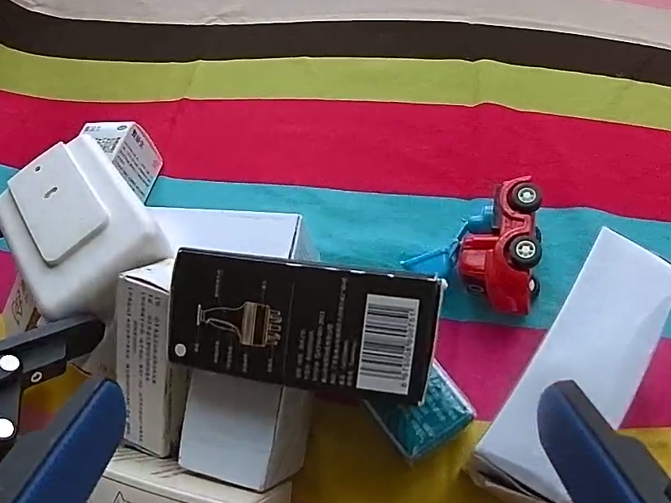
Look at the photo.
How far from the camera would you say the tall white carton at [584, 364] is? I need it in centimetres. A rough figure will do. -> It's roughly 13 cm from the lens.
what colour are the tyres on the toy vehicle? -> the tyres are black.
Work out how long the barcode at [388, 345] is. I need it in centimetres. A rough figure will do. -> I'd guess 3 cm.
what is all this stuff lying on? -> a colourful striped cloth
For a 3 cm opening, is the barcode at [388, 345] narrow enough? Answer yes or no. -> Yes
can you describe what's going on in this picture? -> a bunch of small boxes, mostly white with a black one on top, are piled up on a striped cloth. a little red toy vehicle lies on its side to the right of the pile, and a white rounded gadget sits on the left. two dark blue gripper fingertips poke in at the bottom.
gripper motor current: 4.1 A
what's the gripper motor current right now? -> the gripper motor current is 4.1 A.
